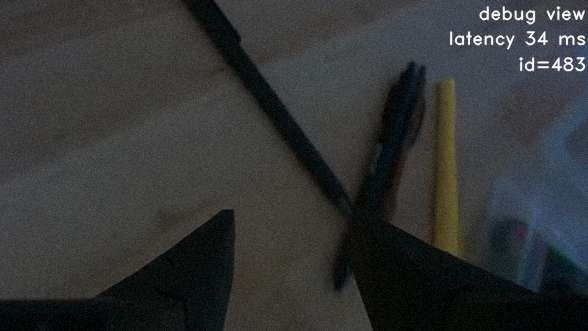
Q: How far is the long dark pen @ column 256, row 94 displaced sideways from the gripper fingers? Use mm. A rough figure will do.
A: Left by 15 millimeters
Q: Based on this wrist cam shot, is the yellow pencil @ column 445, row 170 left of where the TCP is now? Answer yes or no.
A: No
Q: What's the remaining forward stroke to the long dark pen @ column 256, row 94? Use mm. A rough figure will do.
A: Approximately 78 millimeters
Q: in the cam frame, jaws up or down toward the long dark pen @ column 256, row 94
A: Up
